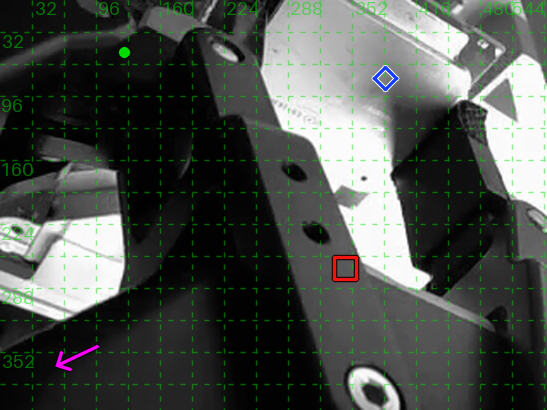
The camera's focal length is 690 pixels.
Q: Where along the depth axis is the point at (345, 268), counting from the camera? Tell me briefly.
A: The distance from the camera to the point at (345, 268) is 8.2 cm.
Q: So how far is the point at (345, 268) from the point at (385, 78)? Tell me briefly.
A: Straight-line distance, the point at (345, 268) to the point at (385, 78): 7.7 cm.
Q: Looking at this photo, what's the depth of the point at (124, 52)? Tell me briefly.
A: From the lens, the point at (124, 52) is about 11.2 cm away.
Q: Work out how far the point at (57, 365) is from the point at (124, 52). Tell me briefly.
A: A string stretched from the point at (57, 365) to the point at (124, 52) would measure 6.2 cm.
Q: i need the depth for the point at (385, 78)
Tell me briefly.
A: The distance from the camera to the point at (385, 78) is 14.8 cm.
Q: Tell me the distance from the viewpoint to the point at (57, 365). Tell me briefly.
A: The distance between the lens and the point at (57, 365) is 6.5 cm.
